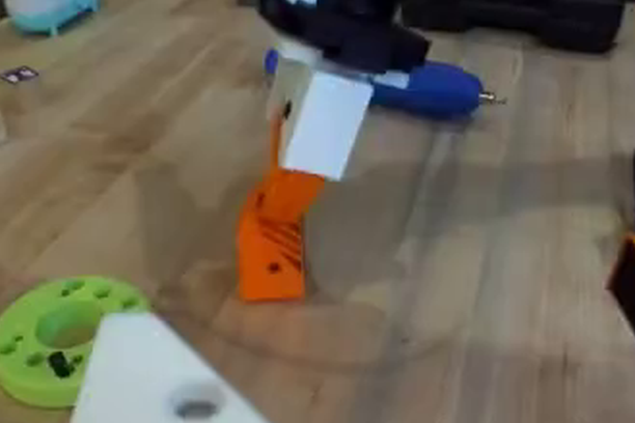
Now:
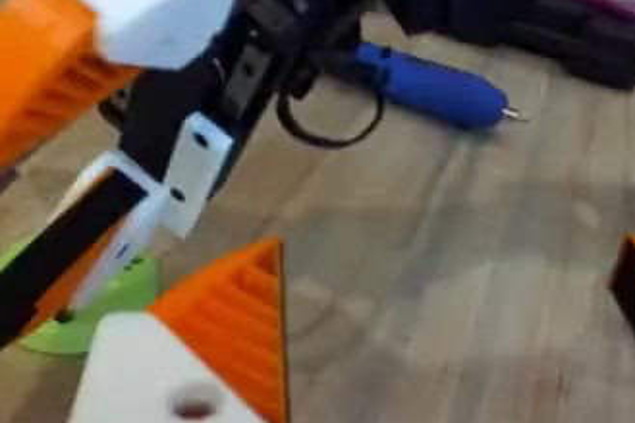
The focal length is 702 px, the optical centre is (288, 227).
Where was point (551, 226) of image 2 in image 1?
[540, 204]
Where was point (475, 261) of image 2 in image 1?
[468, 251]
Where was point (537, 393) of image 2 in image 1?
[542, 375]
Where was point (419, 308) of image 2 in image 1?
[416, 307]
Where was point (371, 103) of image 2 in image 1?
hidden
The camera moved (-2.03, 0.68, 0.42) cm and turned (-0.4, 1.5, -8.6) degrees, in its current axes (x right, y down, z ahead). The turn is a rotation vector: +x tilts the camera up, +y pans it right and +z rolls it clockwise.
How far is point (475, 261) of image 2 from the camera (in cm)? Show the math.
Match in image 1: (468, 251)
Lens distortion: small
Corrected for the turn = (468, 251) rotated by (0.4, -1.5, 8.6) degrees = (443, 271)
Disparity in x = 443 - 475 = -32 px
Pixels from centre = 443 - 288 = 155 px
Depth = (focal length × move right - pixels from centre × move ahead) / disparity = (702 × (-2.03) - 155 × 0.42) / (-32) = (-1425.06 - 65.1) / (-32) = -1490.16 / (-32) = 46.6 cm
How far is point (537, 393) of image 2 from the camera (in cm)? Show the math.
Match in image 1: (542, 375)
Lens distortion: small
Corrected for the turn = (542, 375) rotated by (0.4, -1.5, 8.6) degrees = (497, 403)
Disparity in x = 497 - 537 = -40 px
Pixels from centre = 497 - 288 = 209 px
Depth = (focal length × move right - pixels from centre × move ahead) / disparity = (702 × (-2.03) - 209 × 0.42) / (-40) = (-1425.06 - 87.78) / (-40) = -1512.84 / (-40) = 37.8 cm
